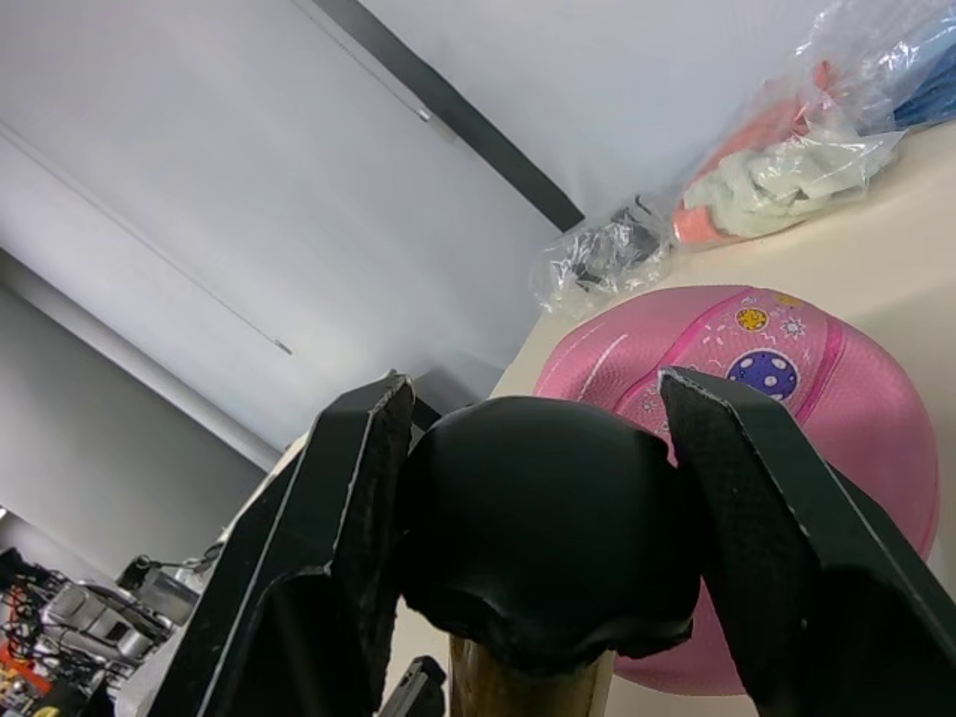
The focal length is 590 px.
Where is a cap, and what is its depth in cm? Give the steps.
Location: (537, 526)
Endpoints: (404, 525), (700, 548)
Apparent size = sqrt((700 - 404)**2 + (548 - 525)**2) = 297 px
True size ~ 3.9 cm
Depth = focal length * true size / apparent size = 590 * 3.9 / 297 = 7.7 cm
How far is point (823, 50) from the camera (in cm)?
53.6
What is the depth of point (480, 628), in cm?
6.7
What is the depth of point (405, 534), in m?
0.077
